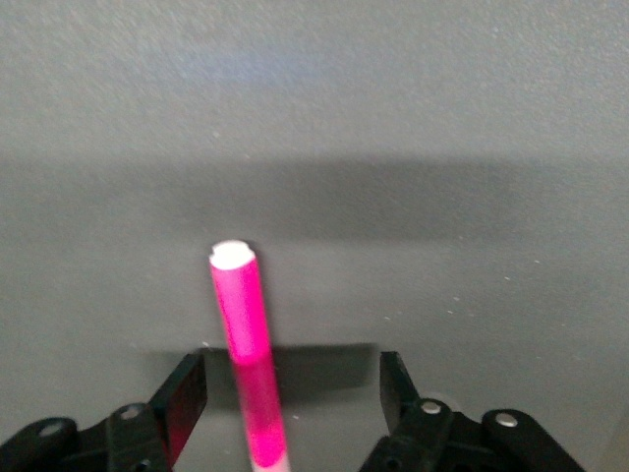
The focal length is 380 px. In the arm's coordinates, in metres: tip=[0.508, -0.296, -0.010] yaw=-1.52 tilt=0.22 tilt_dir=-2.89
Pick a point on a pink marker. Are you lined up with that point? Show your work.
Pink marker: pixel (243, 339)
Where the gripper would land: (293, 384)
Gap right in the picture ≈ -0.017 m
Gap up in the picture ≈ 0.033 m
Picture right, in the arm's axes = (cos(yaw), sin(yaw)) = (cos(-1.52), sin(-1.52)) = (0.051, -0.999)
Picture up, in the arm's axes = (-sin(yaw), cos(yaw)) = (0.999, 0.051)
Move = gap right × picture right + gap up × picture up = -0.017 × (0.051, -0.999) + 0.033 × (0.999, 0.051) = (0.032, 0.019) m
New position = tip + move = (0.508, -0.296) + (0.032, 0.019) = (0.540, -0.277) m
Length of the move = √(0.032² + 0.019²) = 0.037 m
Lined up (within 0.02 m)? 0.037 ≥ 0.02, so no
